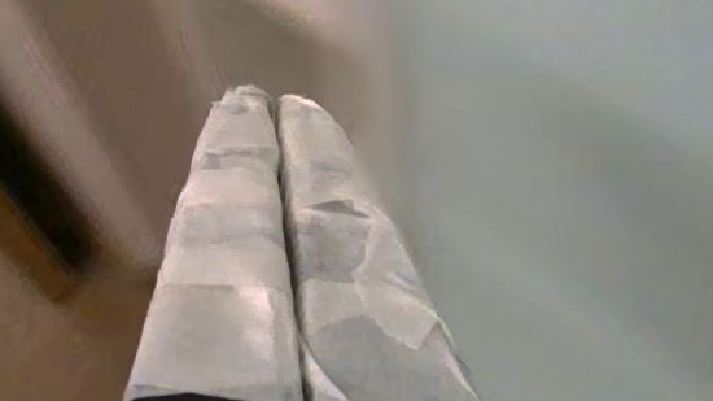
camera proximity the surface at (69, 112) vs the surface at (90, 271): the surface at (69, 112)
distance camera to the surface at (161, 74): 71.3 cm
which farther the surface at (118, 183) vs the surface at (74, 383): the surface at (74, 383)
